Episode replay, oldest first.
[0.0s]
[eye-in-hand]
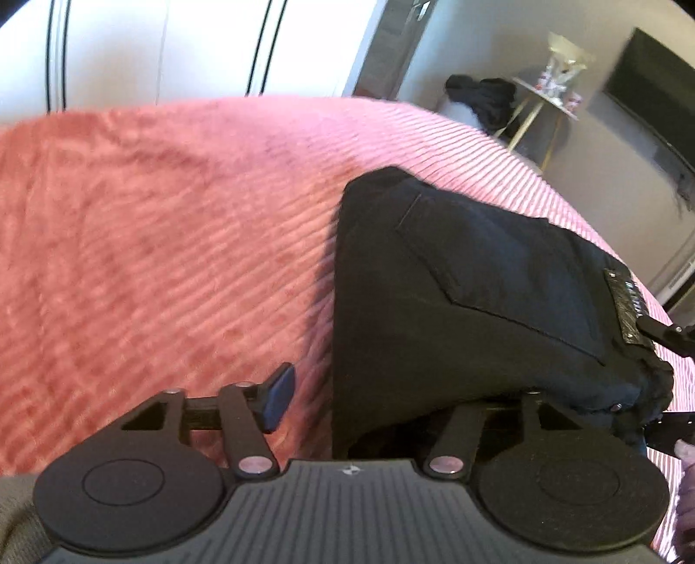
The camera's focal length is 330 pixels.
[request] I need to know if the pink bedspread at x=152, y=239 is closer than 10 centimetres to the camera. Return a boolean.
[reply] False
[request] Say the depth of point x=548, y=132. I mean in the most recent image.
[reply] 156.5 centimetres.
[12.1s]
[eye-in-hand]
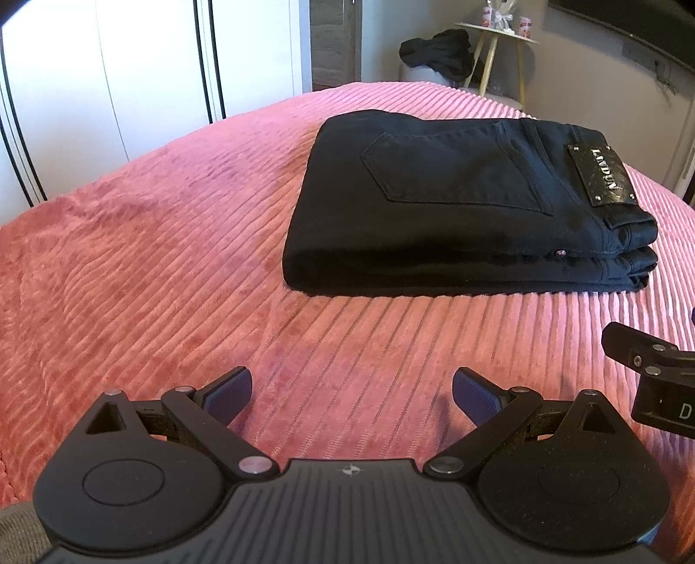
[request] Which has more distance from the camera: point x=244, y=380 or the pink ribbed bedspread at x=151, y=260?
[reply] The pink ribbed bedspread at x=151, y=260.
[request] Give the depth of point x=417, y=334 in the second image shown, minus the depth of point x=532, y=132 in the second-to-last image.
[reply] -146.2 centimetres.
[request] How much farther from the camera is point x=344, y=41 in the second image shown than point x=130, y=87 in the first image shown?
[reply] 143.0 centimetres.
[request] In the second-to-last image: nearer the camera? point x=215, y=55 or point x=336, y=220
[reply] Point x=336, y=220.
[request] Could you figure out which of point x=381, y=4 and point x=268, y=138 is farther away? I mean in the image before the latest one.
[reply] Point x=381, y=4.
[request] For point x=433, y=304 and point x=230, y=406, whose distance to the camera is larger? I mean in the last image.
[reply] Point x=433, y=304.
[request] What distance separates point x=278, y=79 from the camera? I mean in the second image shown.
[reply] 122.3 centimetres.
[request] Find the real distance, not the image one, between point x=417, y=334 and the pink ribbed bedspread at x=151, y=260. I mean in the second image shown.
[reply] 21.5 centimetres.
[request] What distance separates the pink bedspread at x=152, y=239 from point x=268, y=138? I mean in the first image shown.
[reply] 21.1 centimetres.
